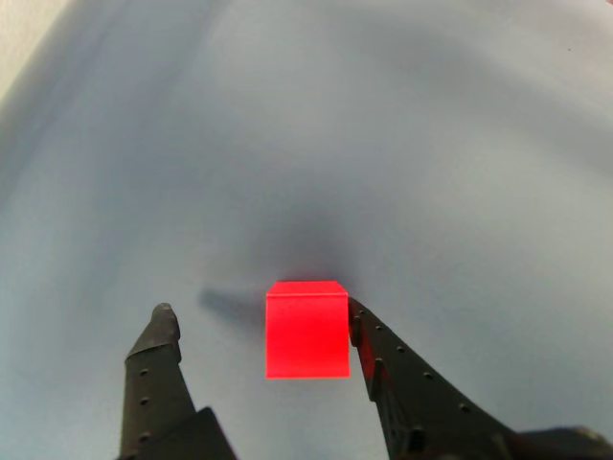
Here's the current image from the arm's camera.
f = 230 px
Depth estimate for the spot at <212, 361>, please.
[A] 6.3 cm
[B] 13.5 cm

B

Depth estimate for the cube at <306, 330>, please.
[A] 10.4 cm
[B] 5.4 cm

A

Depth estimate for the spot at <28, 356>, please.
[A] 6.2 cm
[B] 8.8 cm
[C] 4.4 cm
[D] 12.5 cm

D

Depth estimate for the spot at <68, 266>, please.
[A] 25.2 cm
[B] 12.8 cm

B

Depth estimate for the spot at <138, 108>, please.
[A] 6.2 cm
[B] 13.3 cm

B

Depth estimate for the spot at <65, 448>, please.
[A] 12.6 cm
[B] 6.6 cm

A

